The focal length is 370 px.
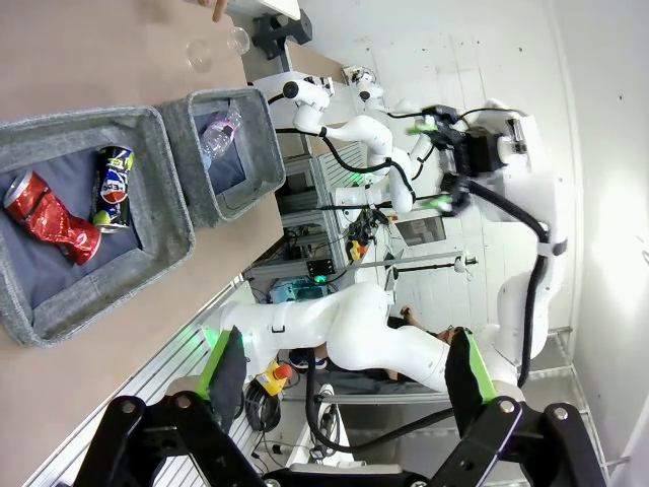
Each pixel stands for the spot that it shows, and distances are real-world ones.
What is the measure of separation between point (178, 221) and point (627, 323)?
3.274 metres

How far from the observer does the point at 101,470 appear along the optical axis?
0.071 m

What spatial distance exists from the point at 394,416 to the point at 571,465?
3.529m

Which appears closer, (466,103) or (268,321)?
(268,321)

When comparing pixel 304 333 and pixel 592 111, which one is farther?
pixel 592 111

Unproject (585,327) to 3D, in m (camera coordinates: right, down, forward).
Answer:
(2.673, 0.819, 3.130)

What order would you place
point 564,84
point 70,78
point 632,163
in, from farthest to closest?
point 564,84 > point 632,163 > point 70,78

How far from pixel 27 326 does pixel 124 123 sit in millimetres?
314

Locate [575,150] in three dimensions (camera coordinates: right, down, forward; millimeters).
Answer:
(2454, -971, 3009)

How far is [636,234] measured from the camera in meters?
2.129

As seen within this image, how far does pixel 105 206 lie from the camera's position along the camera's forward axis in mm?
405

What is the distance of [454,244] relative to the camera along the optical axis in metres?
3.564

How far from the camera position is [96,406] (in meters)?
0.380

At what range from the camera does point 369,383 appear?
2.563 m

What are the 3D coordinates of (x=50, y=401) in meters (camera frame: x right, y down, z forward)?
(-0.325, 0.179, 0.316)

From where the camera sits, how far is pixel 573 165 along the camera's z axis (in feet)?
10.046

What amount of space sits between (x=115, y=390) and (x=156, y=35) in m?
0.592

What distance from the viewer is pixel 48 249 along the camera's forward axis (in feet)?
1.137

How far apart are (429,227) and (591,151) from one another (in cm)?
179.7

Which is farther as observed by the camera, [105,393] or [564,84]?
[564,84]

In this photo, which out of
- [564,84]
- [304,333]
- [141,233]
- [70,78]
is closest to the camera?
[70,78]

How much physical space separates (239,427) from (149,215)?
65.5 cm

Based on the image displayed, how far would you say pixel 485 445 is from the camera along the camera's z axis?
0.273 feet
